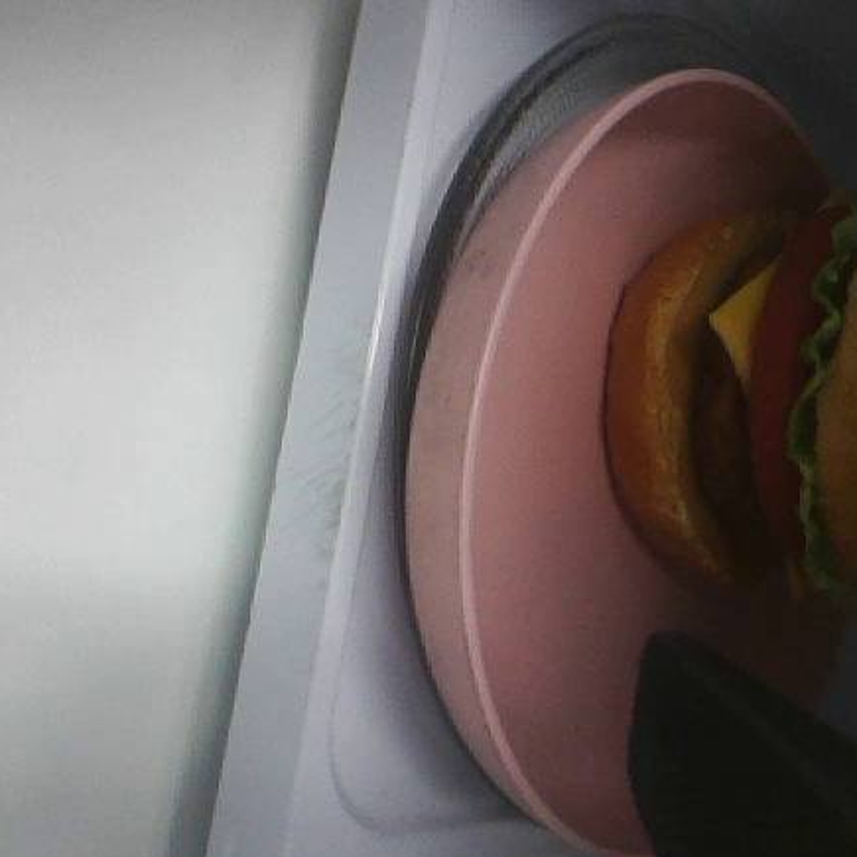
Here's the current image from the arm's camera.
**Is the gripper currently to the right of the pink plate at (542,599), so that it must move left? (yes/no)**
no

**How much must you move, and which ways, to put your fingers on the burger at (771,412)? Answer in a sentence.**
Move the gripper 105 mm to the right, 1 mm up and 120 mm forward.

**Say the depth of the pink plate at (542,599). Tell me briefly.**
Roughly 266 mm from the viewpoint.

